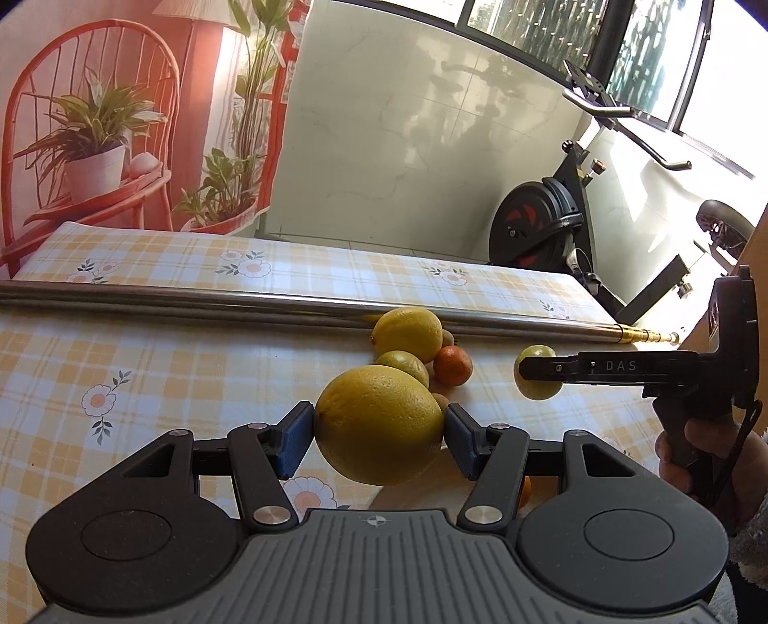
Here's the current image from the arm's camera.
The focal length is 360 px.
will need to grip the lemon at x=377, y=421, how wide is it
Measure in mm. Number only.
=> 50
which of the exercise bike at x=542, y=226 and the lemon at x=377, y=421 does the camera see from farther away
=> exercise bike
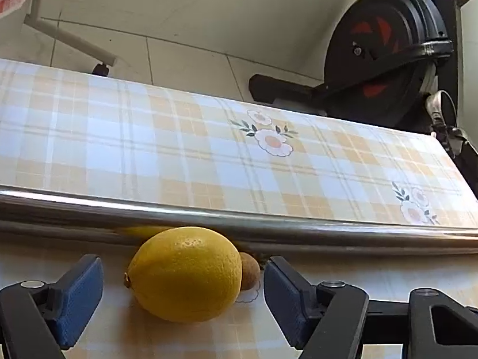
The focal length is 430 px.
which of the lemon at x=184, y=273 and the exercise bike at x=392, y=65 does the camera see from farther away
=> exercise bike
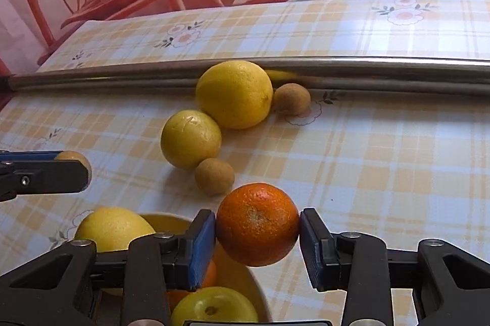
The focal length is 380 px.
which of the mandarin at x=256, y=218 and the large yellow lemon at x=234, y=90 does the camera see from farther away
=> large yellow lemon
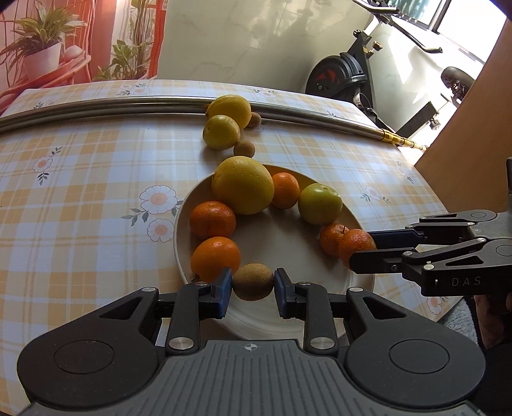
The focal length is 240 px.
which of the large yellow lemon at x=242, y=184 and the orange at x=216, y=253 does the camera see from farther away
=> large yellow lemon
